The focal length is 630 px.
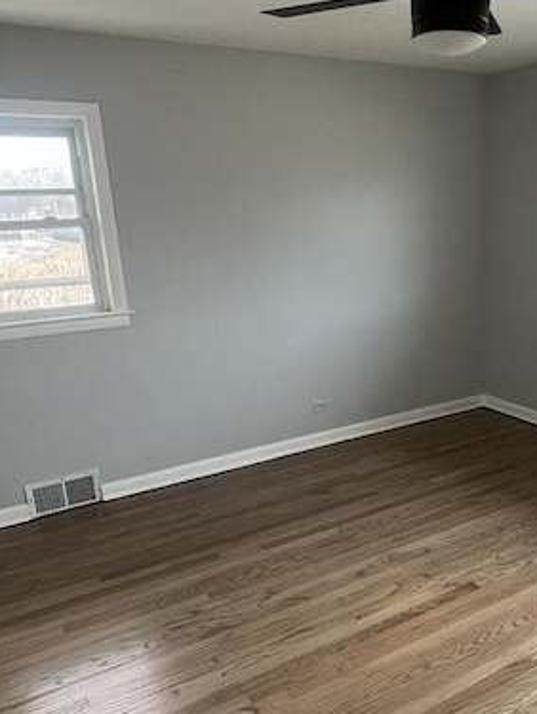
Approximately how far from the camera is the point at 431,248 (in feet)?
14.4

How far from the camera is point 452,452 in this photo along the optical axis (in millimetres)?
3918

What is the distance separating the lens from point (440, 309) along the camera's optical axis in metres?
4.49

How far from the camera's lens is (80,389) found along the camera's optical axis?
3618mm

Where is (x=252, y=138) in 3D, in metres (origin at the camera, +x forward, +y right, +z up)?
(3.75, -0.04, 1.22)

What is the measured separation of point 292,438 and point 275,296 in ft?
3.10

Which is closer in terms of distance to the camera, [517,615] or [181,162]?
[517,615]

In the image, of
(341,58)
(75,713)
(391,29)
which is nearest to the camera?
(75,713)

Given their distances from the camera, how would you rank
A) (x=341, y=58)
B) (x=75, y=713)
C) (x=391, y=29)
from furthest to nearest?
(x=341, y=58)
(x=391, y=29)
(x=75, y=713)

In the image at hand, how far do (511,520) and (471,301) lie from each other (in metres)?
2.09

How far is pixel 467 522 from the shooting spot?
118 inches

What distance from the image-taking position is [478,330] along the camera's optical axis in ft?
15.4

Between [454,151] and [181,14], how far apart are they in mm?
2118

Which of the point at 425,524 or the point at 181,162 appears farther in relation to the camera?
the point at 181,162

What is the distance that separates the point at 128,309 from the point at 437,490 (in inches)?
77.7

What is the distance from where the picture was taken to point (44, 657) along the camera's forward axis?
8.00 feet

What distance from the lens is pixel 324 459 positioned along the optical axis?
401 cm

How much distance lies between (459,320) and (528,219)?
875mm

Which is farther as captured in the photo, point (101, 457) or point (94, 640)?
point (101, 457)

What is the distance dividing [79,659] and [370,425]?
2.52 metres

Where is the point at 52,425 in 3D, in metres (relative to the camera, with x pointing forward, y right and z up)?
(3.59, -1.09, -0.39)

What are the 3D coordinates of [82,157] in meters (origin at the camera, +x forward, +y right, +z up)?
(3.50, -0.89, 0.99)

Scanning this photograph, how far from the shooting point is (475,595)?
2423mm
